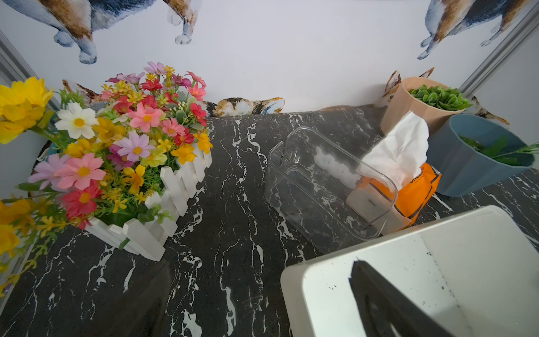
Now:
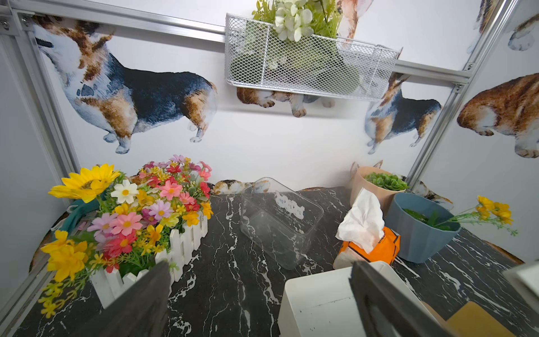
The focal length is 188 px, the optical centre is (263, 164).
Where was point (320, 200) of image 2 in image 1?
[344, 122]
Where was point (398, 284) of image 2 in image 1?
[439, 229]
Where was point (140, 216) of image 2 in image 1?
[100, 160]
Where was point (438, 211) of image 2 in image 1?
[506, 138]
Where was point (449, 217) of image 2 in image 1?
[519, 147]
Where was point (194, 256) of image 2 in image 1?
[198, 189]
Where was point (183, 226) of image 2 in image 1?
[176, 162]
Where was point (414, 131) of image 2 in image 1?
[498, 19]
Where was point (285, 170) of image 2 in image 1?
[304, 83]
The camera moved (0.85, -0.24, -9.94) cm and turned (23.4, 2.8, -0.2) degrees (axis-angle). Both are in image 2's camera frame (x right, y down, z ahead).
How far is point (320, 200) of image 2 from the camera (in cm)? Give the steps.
In image 1: (344, 122)
Lens distortion: small
Corrected for the turn = (344, 122) rotated by (-23.4, -2.8, 0.2) degrees = (333, 200)
Disparity in x = 333 - 320 = 13 px
Pixels from centre = 333 - 263 = 70 px
Depth = (focal length * move right - pixels from centre * move ahead) / disparity = (188 * 0.85 - 70 * (-9.94)) / 13 = (159.8 - (-695.8)) / 13 = 855.6 / 13 = 65.8 cm
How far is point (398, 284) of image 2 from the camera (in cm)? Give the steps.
In image 1: (439, 229)
Lens distortion: small, but non-square pixels can throw off triangulation
Estimated depth ≈ 32.8 cm
